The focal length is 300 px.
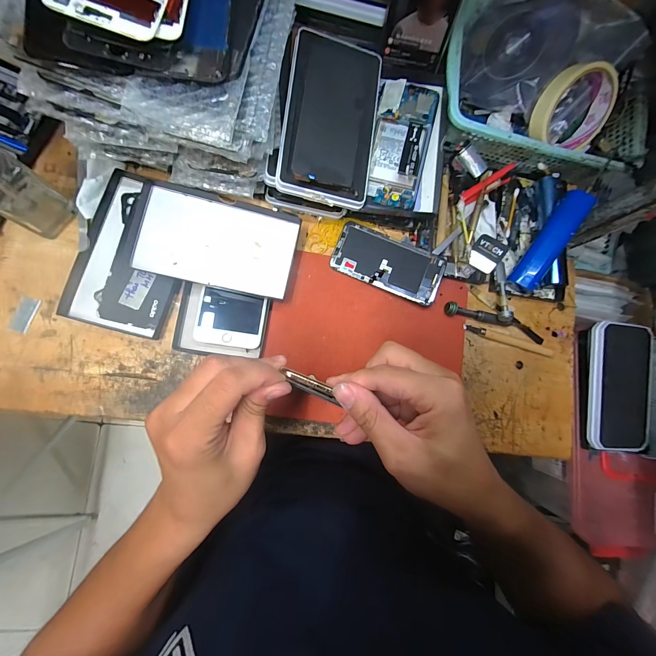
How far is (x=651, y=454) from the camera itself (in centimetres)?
41.8

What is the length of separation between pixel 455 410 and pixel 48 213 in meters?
0.452

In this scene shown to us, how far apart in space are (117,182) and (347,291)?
0.299 metres

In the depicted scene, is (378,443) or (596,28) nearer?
(378,443)

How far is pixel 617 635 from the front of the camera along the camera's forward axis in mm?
233

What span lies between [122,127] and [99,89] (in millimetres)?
28

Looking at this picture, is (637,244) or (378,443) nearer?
(378,443)

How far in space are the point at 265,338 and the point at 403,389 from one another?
20.4cm

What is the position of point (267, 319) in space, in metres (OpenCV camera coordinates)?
(-0.073, -0.010, 0.362)

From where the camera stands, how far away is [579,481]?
0.419m

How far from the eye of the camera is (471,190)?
1.298ft

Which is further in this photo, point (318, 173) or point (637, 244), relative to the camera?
point (637, 244)

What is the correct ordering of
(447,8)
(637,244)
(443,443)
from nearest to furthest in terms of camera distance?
(443,443)
(447,8)
(637,244)

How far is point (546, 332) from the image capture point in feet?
1.369

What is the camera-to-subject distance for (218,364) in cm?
20.0

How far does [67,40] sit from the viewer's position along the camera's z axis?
22.0 centimetres

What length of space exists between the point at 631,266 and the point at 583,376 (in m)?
0.324

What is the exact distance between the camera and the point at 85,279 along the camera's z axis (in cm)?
33.9

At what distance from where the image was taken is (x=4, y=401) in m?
0.320

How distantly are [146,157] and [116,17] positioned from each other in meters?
0.121

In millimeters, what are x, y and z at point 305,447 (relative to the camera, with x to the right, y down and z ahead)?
(-38, 199, 508)

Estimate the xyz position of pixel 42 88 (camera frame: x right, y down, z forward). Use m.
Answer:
(-0.228, -0.191, 0.242)

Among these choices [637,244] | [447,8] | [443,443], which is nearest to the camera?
[443,443]
